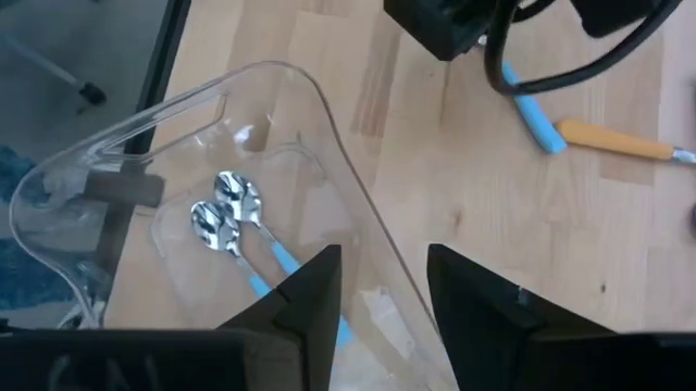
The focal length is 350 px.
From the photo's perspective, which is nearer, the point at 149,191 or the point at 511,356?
the point at 511,356

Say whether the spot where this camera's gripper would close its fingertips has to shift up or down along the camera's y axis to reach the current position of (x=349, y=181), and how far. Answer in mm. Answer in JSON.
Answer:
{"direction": "up", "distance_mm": 32}

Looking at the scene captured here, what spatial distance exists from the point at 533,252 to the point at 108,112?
4.218 ft

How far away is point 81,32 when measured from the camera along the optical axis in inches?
45.31

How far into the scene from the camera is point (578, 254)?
0.937 feet

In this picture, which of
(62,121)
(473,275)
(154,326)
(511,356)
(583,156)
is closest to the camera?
(511,356)

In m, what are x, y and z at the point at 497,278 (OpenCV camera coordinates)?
(0.034, 0.018, 0.080)

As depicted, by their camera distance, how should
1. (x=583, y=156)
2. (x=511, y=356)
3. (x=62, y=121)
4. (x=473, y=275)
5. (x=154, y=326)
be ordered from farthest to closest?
1. (x=62, y=121)
2. (x=583, y=156)
3. (x=154, y=326)
4. (x=473, y=275)
5. (x=511, y=356)

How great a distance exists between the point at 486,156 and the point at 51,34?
1.480 meters

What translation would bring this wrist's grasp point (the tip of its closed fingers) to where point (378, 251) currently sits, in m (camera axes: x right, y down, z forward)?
(0.013, 0.024, 0.173)

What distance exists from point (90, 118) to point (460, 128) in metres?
1.247

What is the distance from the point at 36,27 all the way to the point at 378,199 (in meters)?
1.477

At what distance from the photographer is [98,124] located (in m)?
1.111

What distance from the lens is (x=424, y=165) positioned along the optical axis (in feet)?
0.960

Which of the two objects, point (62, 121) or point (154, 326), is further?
point (62, 121)

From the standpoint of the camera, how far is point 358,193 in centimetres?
28.8

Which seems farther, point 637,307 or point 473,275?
point 637,307

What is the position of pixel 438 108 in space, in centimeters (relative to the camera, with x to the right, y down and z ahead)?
(7.6, -7.7, 30.0)

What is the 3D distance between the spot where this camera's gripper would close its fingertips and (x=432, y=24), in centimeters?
14.1

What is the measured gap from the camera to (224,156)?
0.290 m

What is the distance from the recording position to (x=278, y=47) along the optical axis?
0.304m

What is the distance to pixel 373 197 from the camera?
0.945ft

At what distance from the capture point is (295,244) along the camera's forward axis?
28.1cm

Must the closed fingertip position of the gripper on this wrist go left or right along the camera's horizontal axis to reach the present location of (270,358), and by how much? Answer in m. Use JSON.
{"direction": "left", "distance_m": 0.020}

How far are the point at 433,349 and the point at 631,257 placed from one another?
0.181 meters

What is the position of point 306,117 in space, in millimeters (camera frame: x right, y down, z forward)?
(-37, -68, 296)

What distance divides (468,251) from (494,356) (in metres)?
0.228
